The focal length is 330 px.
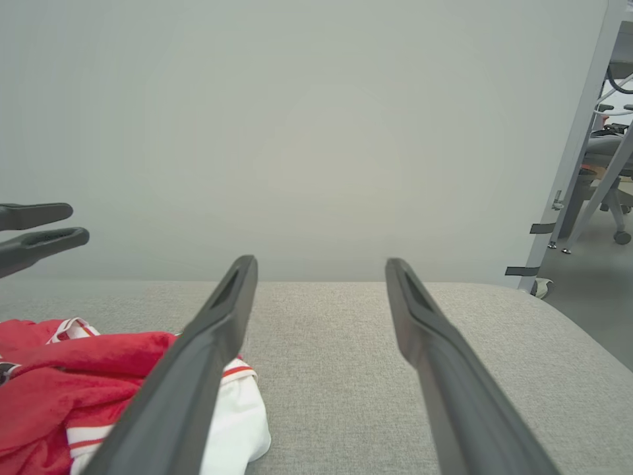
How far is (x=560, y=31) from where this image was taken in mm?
464

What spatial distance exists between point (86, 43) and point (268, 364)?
22.45 inches

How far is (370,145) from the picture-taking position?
21.41 inches

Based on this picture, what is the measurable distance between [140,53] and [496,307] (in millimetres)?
637

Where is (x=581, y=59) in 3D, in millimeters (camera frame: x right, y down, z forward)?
(401, -271, 478)

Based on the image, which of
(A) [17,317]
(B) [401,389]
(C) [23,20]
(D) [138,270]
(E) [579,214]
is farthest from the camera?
(E) [579,214]

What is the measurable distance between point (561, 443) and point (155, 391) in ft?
0.998

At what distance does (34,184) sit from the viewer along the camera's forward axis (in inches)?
23.35

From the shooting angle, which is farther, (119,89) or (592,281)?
(592,281)

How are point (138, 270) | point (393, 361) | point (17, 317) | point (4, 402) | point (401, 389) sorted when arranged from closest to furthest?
point (4, 402) < point (401, 389) < point (393, 361) < point (17, 317) < point (138, 270)

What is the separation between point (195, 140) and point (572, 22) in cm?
60.9

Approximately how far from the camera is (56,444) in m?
0.183

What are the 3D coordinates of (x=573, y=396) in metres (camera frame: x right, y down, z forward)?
(0.224, 0.139, 0.278)

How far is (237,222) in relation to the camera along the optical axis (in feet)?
2.005

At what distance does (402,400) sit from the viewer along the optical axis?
0.265 metres

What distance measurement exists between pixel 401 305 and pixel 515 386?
0.273 metres

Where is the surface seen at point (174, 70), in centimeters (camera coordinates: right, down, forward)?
(-22.7, -26.7, 50.5)

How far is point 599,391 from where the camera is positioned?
0.284 metres

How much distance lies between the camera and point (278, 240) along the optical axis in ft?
2.047

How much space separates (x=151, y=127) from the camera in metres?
0.543

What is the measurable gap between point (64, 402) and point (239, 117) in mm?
456

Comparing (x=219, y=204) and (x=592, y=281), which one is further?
(x=592, y=281)

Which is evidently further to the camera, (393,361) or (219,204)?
(219,204)
